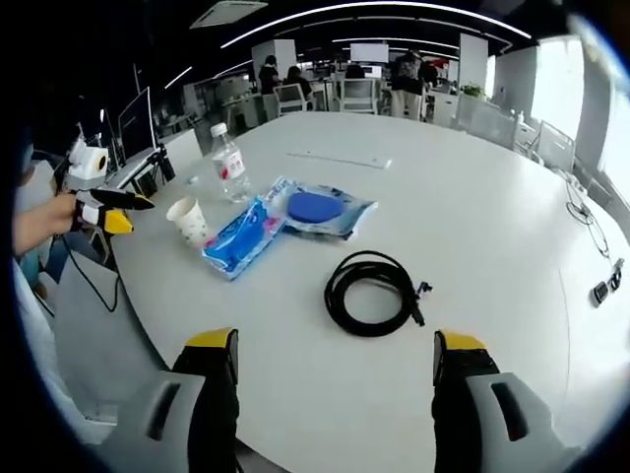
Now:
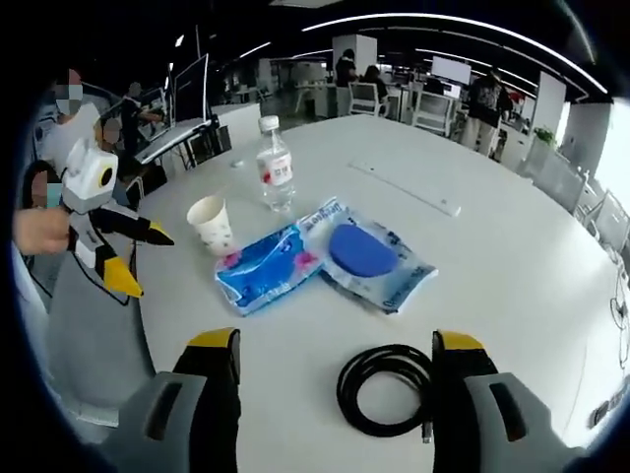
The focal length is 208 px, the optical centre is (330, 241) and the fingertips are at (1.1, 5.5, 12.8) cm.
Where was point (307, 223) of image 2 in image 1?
[265, 200]
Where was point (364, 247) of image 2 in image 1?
[315, 203]
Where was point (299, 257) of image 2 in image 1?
[265, 223]
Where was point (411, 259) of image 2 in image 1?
[355, 201]
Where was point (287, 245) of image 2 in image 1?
[254, 216]
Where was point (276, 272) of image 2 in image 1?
[250, 238]
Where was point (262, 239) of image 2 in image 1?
[231, 222]
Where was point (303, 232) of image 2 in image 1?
[264, 206]
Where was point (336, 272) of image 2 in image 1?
[297, 224]
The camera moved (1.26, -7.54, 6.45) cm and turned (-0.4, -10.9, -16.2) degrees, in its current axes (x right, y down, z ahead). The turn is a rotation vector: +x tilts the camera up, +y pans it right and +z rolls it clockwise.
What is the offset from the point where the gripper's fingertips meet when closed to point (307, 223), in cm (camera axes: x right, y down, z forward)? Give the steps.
Match in image 1: (265, 200)
Lens distortion: too large to triangulate
Depth by eye ≈ 33.6 cm
Right of the camera = (x − centre x) × depth / focal length = (307 − 330) × 33.6 / 208 = -3.7 cm
Down from the camera = (y − centre y) × depth / focal length = (223 − 241) × 33.6 / 208 = -2.9 cm
Offset = (right, down, depth) − fingertips = (-3.7, -2.9, 33.6) − (1.1, 5.5, 12.8) = (-4.8, -8.4, 20.8) cm
Would the fingertips close on that exact spot? no
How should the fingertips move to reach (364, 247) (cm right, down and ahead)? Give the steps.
Match in image 1: (315, 203)
Lens distortion: small
Without the rotation = (315, 203) rotated by (0.4, 10.9, 16.2) degrees = (366, 204)
Shift in y = 204 − 247 = -43 px
Pixels from centre = 204 − 241 = -37 px
Depth = (focal length × move down − pixels from centre × move ahead) / shift = (208 × (-7.54) − (-37) × 6.45) / (-43) = (-1568.32 − (-238.65)) / (-43) = -1329.67 / (-43) = 30.9 cm
Right of the camera = (x − centre x) × depth / focal length = (364 − 330) × 30.9 / 208 = 5.1 cm
Down from the camera = (y − centre y) × depth / focal length = (247 − 241) × 30.9 / 208 = 0.9 cm
Offset = (right, down, depth) − fingertips = (5.1, 0.9, 30.9) − (1.1, 5.5, 12.8) = (4.0, -4.6, 18.1) cm
Would the fingertips close on that exact spot? no
